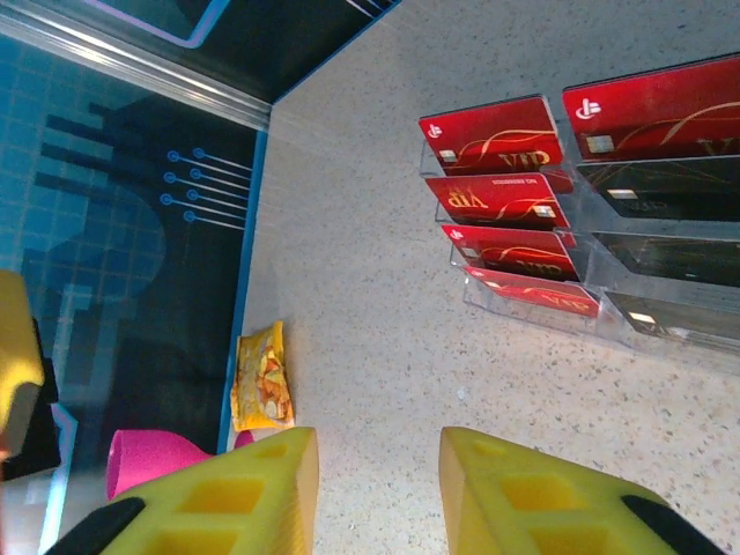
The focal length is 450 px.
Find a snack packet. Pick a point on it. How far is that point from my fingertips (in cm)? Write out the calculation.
Where the fingertips would meet: at (378, 450), depth ≈ 9.3 cm
Snack packet: at (260, 396), depth ≈ 56.9 cm
Forward = object depth - fingertip depth = 56.9 - 9.3 = 47.6 cm
Right of the fingertips ≈ -14.1 cm
Down from the fingertips ≈ 10.9 cm
Straight-line distance = √(forward² + right² + down²) = √(47.6² + (-14.1)² + 10.9²) = 50.8 cm
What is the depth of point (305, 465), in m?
0.080
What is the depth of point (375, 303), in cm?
45.8
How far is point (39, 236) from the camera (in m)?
0.618
